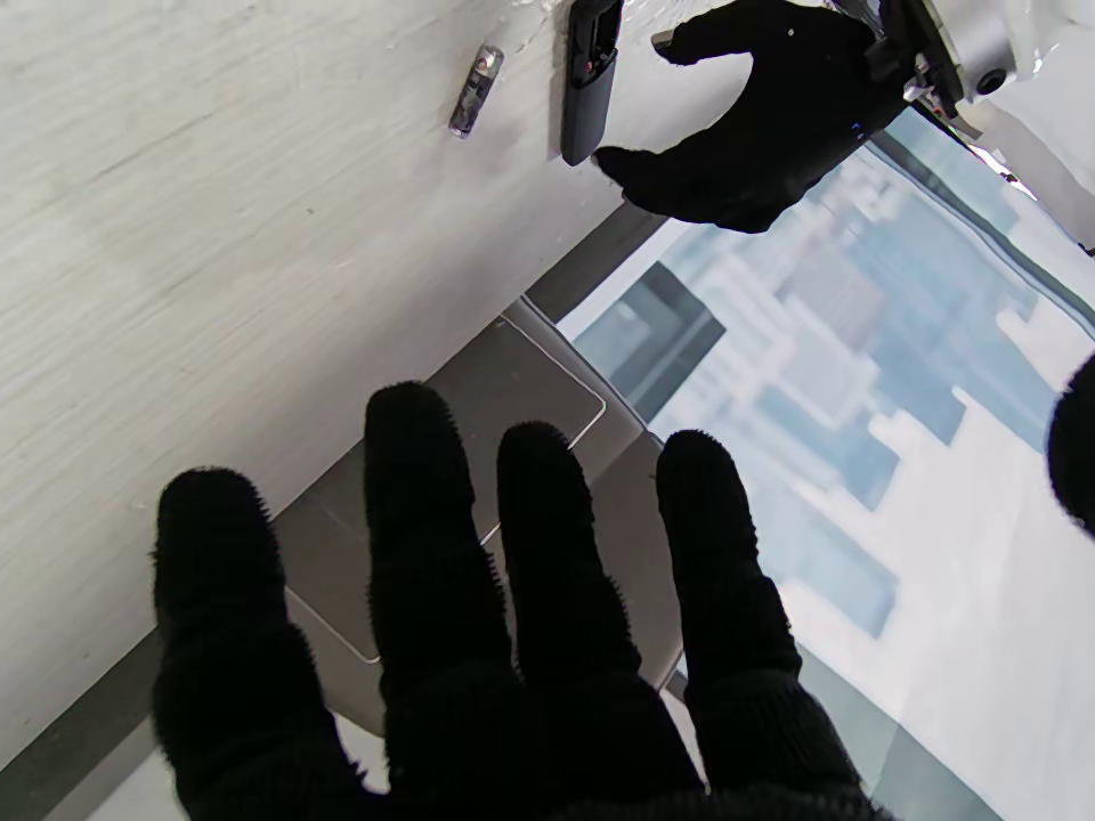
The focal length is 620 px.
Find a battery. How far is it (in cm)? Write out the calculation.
Location: (488, 58)
Endpoints: (457, 136), (494, 47)
Size in pixels = sqrt((494 - 457)^2 + (136 - 47)^2) = 96 px
Physical size ≈ 4.3 cm
Distance = focal length * physical size / size in pixels = 620 * 4.3 / 96 = 27.8 cm
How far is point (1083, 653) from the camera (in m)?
0.780
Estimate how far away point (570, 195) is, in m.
0.552
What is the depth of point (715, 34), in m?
0.329
